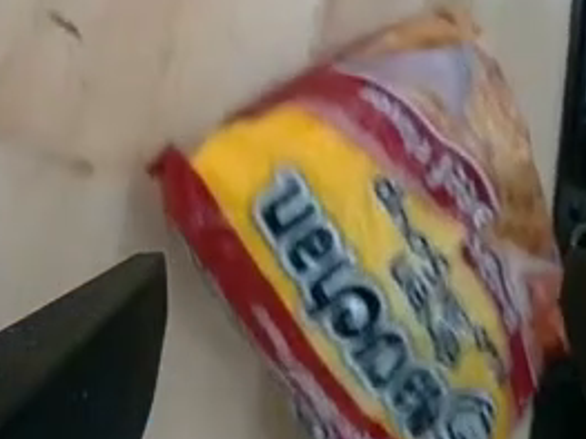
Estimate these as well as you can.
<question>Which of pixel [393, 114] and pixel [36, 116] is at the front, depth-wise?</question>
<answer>Pixel [36, 116].</answer>
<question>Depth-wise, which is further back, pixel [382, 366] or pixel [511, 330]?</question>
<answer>That's pixel [511, 330].</answer>
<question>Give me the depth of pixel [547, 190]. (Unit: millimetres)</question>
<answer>The depth is 285 mm.</answer>
